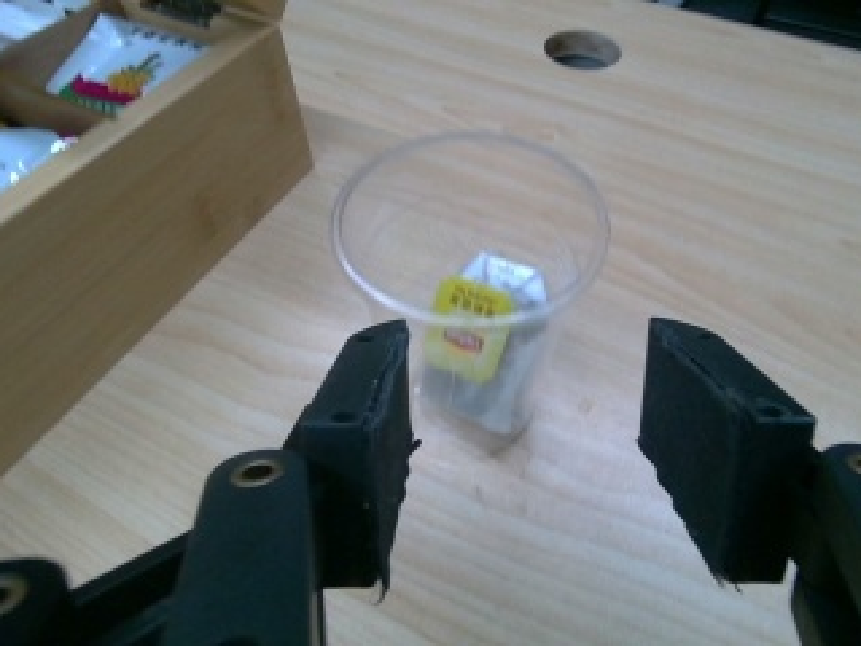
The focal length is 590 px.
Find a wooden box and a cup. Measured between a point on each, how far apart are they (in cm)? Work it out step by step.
Wooden box: at (52, 275), depth ≈ 19.2 cm
Cup: at (469, 195), depth ≈ 17.2 cm
Offset across the image ≈ 14.0 cm
Depth offset = 19.2 − 17.2 = 2.0 cm
Distance = √(offset across the image² + depth offset²) = √(14.0² + 2.0²) = 14.1 cm
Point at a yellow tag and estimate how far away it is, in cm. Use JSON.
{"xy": [464, 348], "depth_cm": 13.5}
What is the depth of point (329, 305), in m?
0.249
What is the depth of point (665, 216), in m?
0.287
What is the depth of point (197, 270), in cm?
25.2
